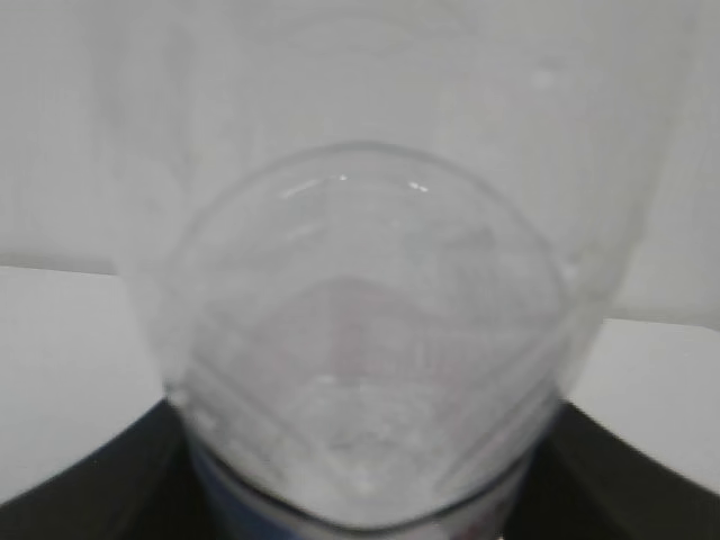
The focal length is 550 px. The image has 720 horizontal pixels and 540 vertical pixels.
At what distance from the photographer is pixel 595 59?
0.327m

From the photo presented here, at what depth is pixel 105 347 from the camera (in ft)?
1.340

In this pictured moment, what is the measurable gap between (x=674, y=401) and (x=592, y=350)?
6.0cm

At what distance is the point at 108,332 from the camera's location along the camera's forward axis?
420 millimetres

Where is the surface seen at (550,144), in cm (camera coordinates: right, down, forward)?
(12.0, -6.7, 35.4)

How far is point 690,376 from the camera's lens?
387 millimetres

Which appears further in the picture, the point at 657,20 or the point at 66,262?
the point at 66,262

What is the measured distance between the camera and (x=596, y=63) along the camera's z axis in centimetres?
32.8

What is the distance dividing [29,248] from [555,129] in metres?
0.433

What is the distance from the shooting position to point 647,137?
0.354 m

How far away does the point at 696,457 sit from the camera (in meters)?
0.335

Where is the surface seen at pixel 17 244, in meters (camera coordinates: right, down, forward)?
(-0.295, -0.004, 0.477)

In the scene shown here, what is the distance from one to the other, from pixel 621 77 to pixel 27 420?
1.401ft

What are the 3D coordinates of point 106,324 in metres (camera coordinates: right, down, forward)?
(-0.197, 0.058, 0.428)

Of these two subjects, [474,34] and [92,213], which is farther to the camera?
[92,213]

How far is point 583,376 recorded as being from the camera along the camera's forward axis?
386 mm

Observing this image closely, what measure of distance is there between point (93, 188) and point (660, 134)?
40.7 centimetres

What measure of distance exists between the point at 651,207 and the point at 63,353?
431 mm

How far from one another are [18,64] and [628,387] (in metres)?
0.470

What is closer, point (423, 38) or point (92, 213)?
point (423, 38)

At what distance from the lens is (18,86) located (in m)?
0.388
